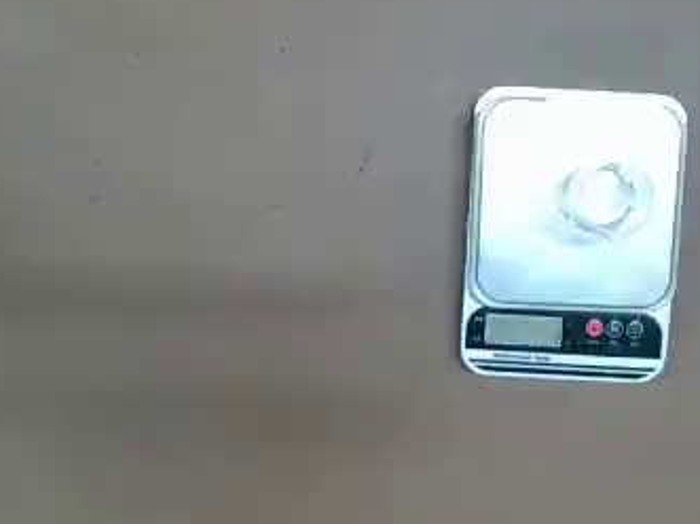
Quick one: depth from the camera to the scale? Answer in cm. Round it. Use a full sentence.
The scale is at a depth of 56 centimetres.

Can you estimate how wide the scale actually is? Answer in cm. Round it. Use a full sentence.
The physical width of the scale comes out to 14 centimetres.

